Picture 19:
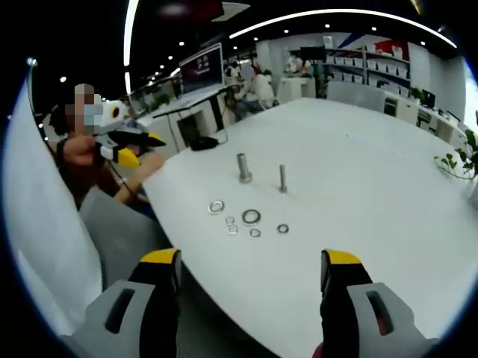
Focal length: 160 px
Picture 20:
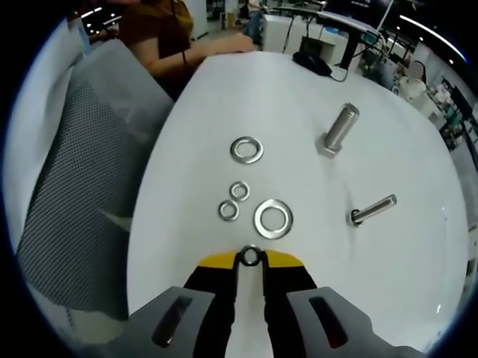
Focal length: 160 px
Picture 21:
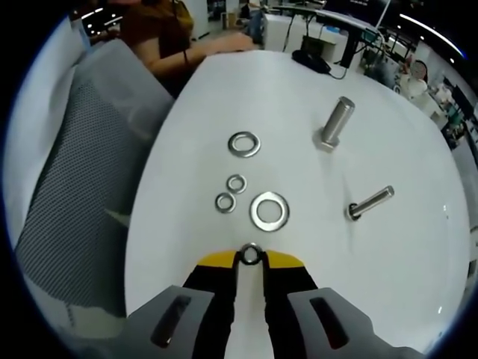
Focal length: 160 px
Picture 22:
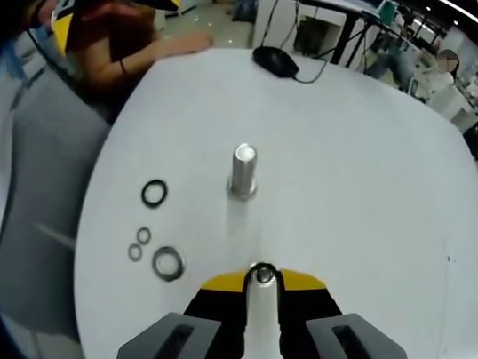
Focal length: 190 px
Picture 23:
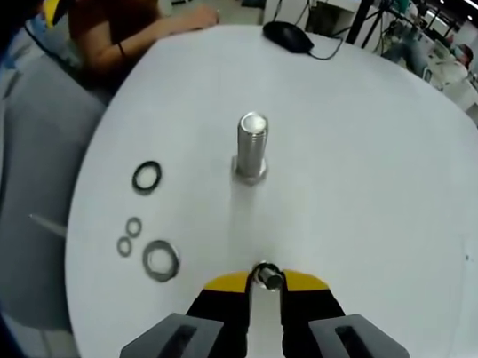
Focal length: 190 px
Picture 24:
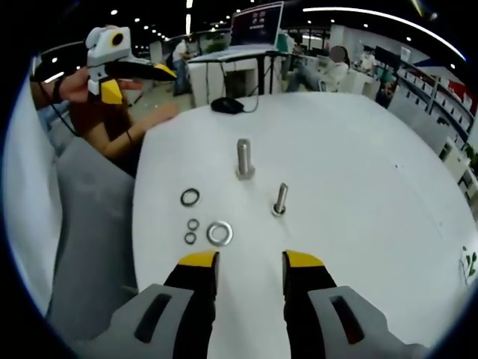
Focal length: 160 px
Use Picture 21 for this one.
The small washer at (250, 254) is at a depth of 124 millimetres.
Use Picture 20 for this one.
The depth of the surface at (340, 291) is 104 millimetres.
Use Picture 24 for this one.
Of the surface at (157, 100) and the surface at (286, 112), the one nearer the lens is the surface at (286, 112).
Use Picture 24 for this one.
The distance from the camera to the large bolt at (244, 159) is 236 millimetres.
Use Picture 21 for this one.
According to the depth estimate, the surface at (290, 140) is 177 millimetres from the camera.
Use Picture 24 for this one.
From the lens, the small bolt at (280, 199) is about 192 millimetres away.
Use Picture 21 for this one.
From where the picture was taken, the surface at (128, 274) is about 108 millimetres away.
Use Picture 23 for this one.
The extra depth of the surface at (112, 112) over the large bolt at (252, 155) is 83 millimetres.
